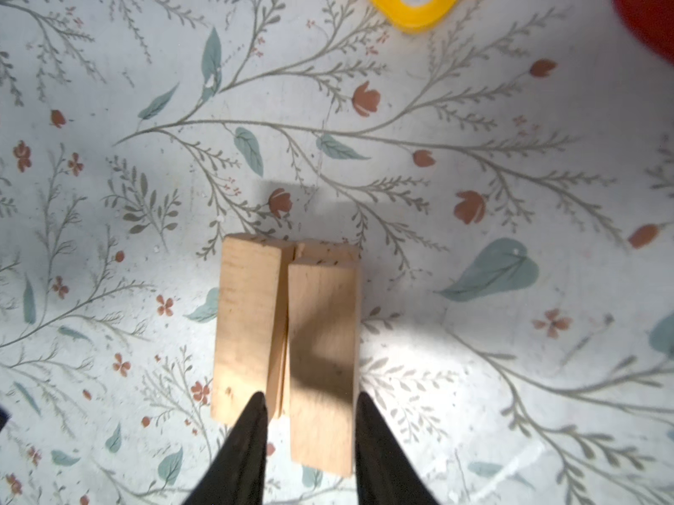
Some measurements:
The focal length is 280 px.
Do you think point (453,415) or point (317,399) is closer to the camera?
point (317,399)

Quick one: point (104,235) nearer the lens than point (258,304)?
No.

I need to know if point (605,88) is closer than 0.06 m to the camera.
No.

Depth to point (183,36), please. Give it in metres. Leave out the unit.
0.124

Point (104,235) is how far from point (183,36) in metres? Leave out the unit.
0.110

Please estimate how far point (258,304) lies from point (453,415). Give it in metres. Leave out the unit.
0.093

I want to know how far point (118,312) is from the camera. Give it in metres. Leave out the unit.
0.158

